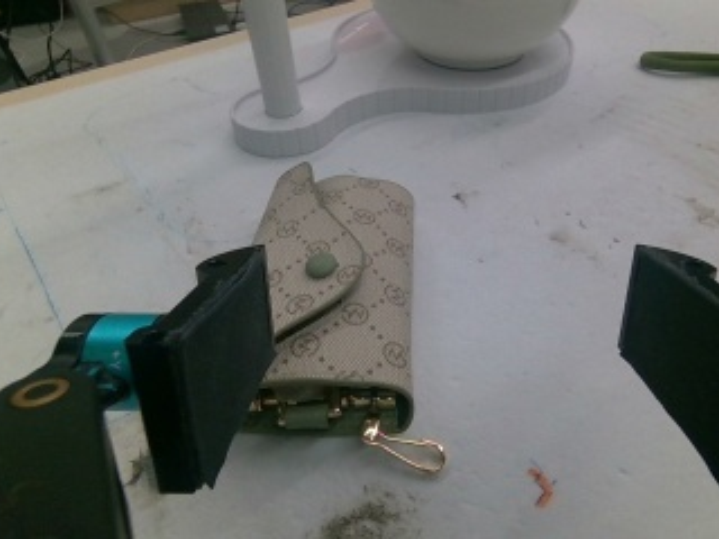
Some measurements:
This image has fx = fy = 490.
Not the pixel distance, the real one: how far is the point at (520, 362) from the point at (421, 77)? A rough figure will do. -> 20 cm
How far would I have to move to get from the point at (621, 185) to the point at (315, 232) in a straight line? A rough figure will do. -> 17 cm
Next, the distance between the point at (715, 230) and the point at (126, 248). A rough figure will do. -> 26 cm
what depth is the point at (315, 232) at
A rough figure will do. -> 17 cm
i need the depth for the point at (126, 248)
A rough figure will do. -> 22 cm
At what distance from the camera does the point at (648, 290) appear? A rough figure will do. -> 9 cm
